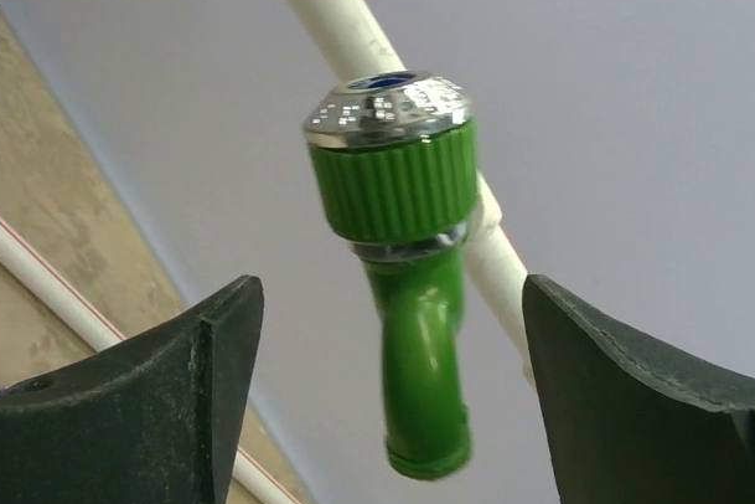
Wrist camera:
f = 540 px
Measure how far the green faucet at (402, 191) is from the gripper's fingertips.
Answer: around 0.043 m
